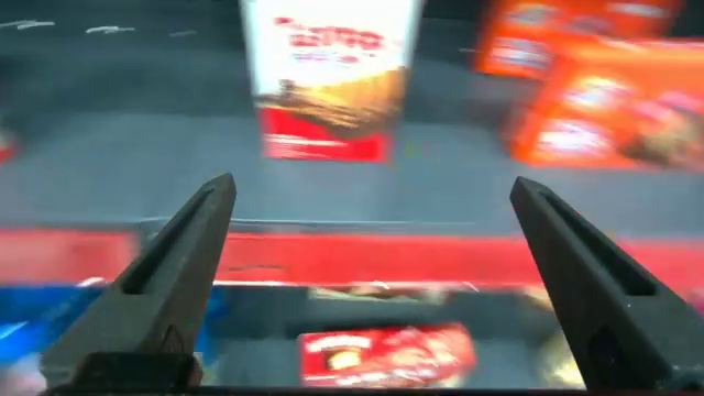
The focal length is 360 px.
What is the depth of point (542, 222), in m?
0.104
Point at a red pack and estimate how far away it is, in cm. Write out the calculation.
Pixel: (385, 354)
Edge pixels: (300, 363), (475, 353)
Size in pixels = √((475 − 300)² + (363 − 353)²) = 175 px
Physical size ≈ 26.1 cm
Distance = focal length × physical size / size in pixels = 360 × 26.1 / 175 = 53.7 cm
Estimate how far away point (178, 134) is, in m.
0.316
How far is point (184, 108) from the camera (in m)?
0.345
